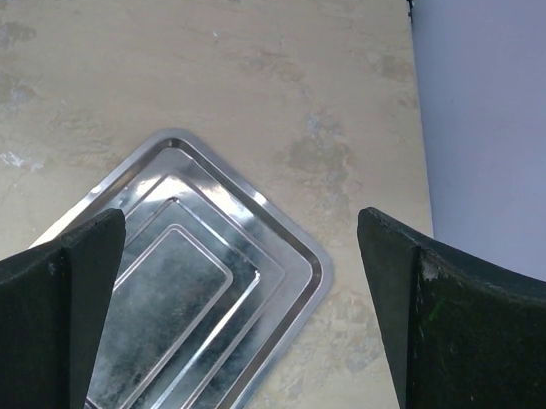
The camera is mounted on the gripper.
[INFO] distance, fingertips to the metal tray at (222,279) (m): 0.28
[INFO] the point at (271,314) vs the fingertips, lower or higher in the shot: lower
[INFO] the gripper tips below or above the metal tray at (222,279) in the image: above
